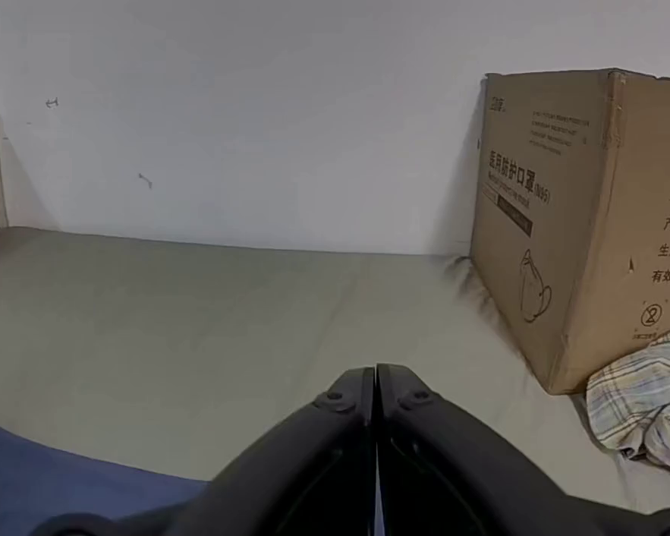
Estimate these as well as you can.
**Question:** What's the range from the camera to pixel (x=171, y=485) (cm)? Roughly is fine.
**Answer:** 46

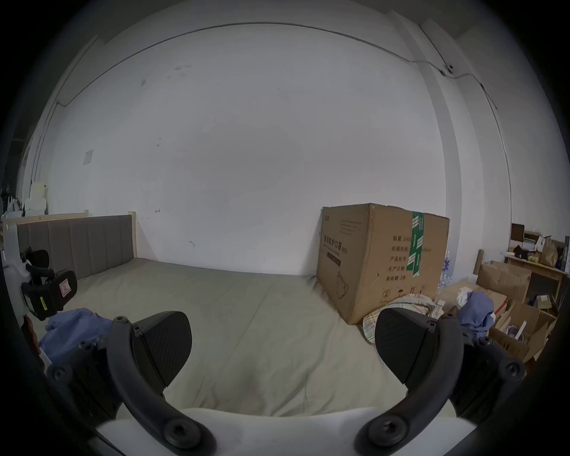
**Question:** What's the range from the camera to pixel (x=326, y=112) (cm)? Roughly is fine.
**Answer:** 109

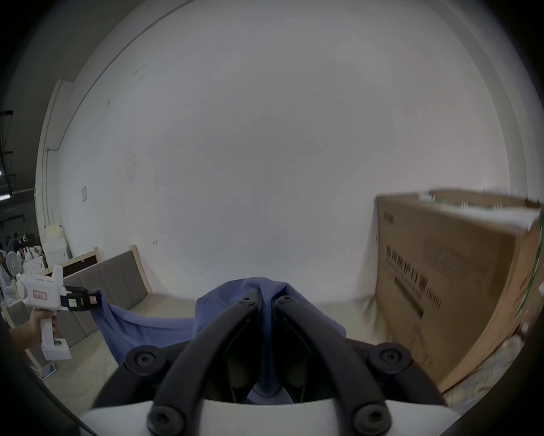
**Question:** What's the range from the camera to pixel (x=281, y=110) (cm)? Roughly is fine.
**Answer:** 64

